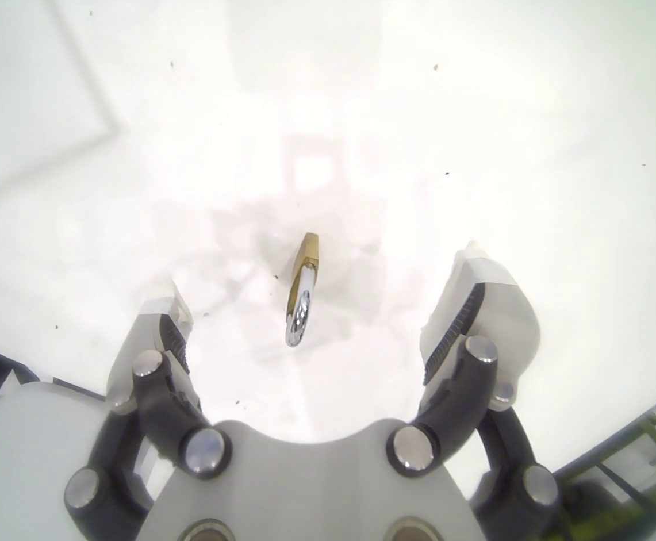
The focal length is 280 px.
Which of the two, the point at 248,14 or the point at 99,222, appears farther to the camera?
the point at 99,222

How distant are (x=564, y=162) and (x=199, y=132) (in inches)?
7.81

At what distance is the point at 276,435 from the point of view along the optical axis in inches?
10.55

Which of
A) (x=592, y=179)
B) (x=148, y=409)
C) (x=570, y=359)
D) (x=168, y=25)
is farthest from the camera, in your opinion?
(x=570, y=359)

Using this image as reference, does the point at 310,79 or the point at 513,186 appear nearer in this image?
the point at 310,79

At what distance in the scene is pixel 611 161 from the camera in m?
0.149

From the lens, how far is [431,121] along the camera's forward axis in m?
0.137

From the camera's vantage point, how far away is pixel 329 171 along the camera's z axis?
14.8 centimetres

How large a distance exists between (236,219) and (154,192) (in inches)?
1.84

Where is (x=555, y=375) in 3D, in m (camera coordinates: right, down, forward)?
(0.196, 0.090, 0.237)

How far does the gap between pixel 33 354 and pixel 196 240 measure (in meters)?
0.194

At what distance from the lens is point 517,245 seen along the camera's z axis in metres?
0.173

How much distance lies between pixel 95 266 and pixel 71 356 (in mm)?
102

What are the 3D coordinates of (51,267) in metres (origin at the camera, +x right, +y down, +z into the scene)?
(-0.185, -0.002, 0.169)

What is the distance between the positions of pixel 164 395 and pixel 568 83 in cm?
21.5

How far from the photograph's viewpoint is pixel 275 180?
149 millimetres

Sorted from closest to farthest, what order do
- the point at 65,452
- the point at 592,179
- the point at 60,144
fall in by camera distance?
the point at 60,144
the point at 592,179
the point at 65,452

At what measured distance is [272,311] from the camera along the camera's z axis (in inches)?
7.59

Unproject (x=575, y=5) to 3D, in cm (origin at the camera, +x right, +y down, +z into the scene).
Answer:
(11.5, -12.2, 11.2)

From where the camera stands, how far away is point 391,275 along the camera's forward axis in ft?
0.597

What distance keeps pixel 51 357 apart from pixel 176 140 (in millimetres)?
220

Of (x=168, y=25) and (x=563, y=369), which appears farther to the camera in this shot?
(x=563, y=369)

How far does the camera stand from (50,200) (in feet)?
0.483
